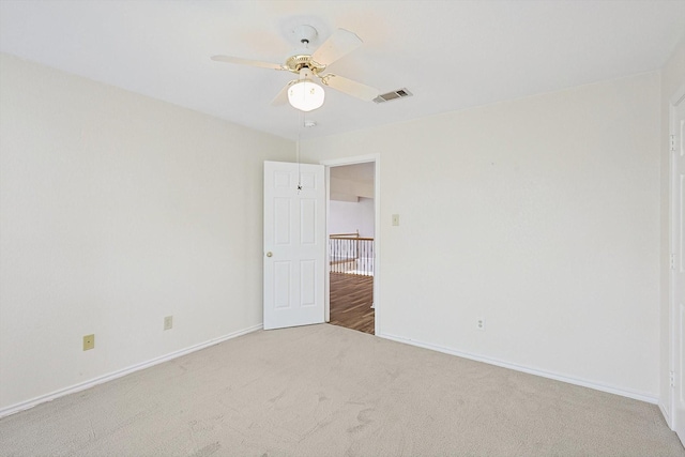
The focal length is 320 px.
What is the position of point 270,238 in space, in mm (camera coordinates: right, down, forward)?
(-866, 116, 3816)

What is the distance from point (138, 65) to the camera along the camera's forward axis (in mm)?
2246

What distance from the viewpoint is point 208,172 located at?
3293mm

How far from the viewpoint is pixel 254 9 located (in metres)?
1.64

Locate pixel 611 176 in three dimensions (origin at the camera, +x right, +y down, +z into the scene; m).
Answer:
(2.04, -0.40, 2.41)

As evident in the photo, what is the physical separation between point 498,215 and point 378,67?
1669 millimetres

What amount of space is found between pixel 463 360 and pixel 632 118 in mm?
2361

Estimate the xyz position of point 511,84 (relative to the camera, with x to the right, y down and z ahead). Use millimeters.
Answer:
(1323, -1134, 2498)

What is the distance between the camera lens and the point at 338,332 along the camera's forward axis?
3725 millimetres

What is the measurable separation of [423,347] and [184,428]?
2248 mm

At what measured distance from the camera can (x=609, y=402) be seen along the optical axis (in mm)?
2268

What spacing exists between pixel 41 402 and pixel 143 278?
40.7 inches

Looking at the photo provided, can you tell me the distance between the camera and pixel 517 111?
279 centimetres

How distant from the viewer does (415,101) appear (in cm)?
287

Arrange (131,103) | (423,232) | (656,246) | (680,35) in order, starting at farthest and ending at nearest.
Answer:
(423,232)
(131,103)
(656,246)
(680,35)

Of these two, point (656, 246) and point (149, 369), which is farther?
point (149, 369)

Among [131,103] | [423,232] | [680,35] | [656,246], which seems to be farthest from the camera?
[423,232]

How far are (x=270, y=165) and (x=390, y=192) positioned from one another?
1.46m

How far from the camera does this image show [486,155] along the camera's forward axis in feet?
9.70

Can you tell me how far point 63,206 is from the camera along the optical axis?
2.34 meters

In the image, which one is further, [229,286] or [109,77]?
[229,286]

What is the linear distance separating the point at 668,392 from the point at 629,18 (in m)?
2.28

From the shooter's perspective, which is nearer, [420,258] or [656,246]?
[656,246]
